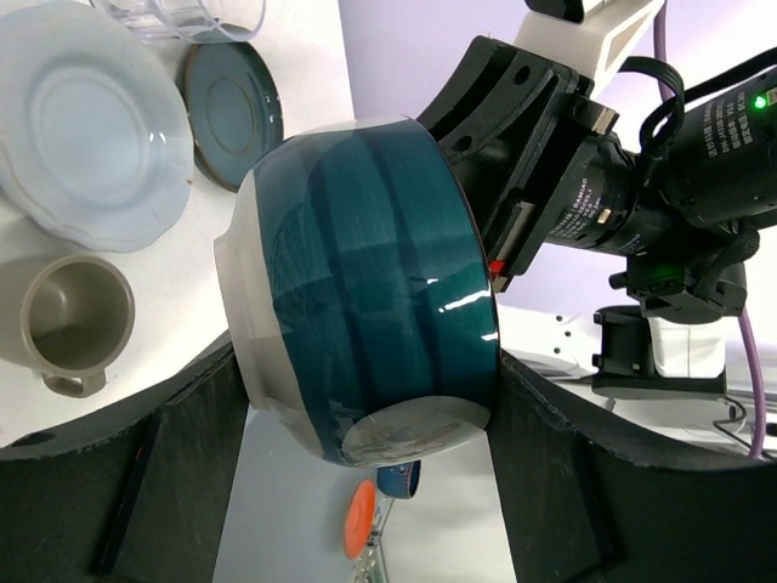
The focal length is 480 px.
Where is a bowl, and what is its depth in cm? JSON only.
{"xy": [355, 279], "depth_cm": 10.8}
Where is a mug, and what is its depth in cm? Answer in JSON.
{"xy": [66, 306], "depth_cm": 28.8}
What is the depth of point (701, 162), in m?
0.205
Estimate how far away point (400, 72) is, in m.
0.685
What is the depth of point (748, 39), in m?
0.541
